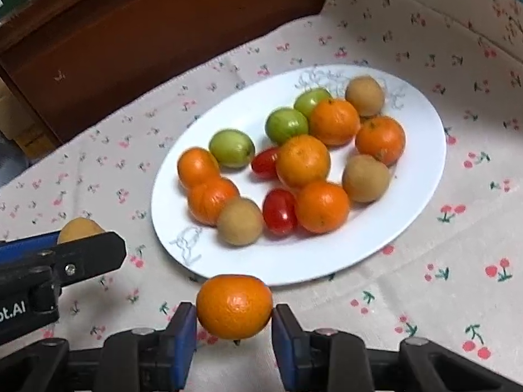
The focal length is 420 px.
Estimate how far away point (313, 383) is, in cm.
9.7
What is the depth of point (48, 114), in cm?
48.9
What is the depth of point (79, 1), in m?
0.39
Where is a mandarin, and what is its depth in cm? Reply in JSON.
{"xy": [233, 307], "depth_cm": 14.3}
